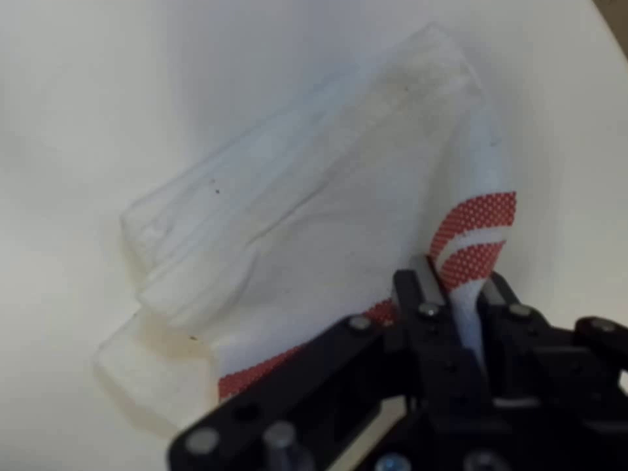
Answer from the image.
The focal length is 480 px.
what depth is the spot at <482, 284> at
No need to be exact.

Around 14cm.

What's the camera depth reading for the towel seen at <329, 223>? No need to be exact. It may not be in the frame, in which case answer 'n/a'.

The towel seen at <329, 223> sits about 18cm away.

